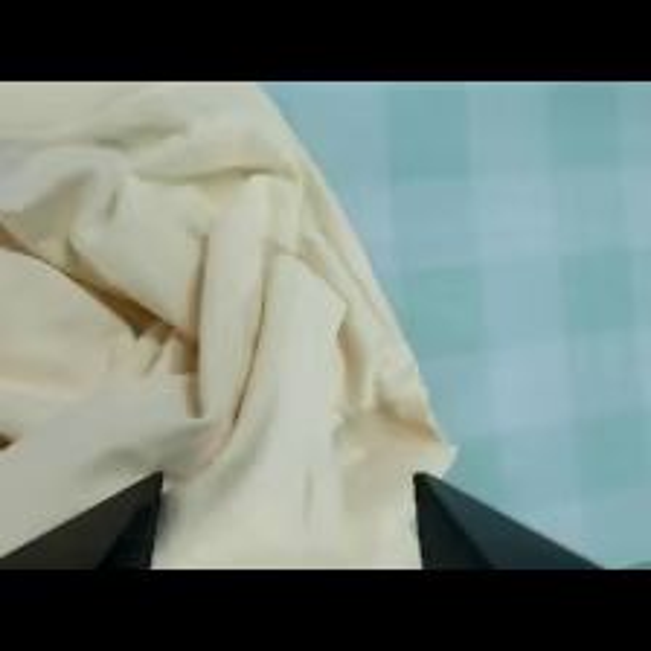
Prompt: how far away is point (x=469, y=533) from the camera in this shot
A rough figure will do. Spell it out.
Response: six inches

Prompt: As seen in the photo, which lies farther from the camera: point (x=556, y=547) or point (x=132, y=489)?
Response: point (x=132, y=489)

Prompt: Find the real distance, not the image one, between point (x=469, y=533) and point (x=463, y=498). A rough figure will do. Spell it out.
Response: one inch

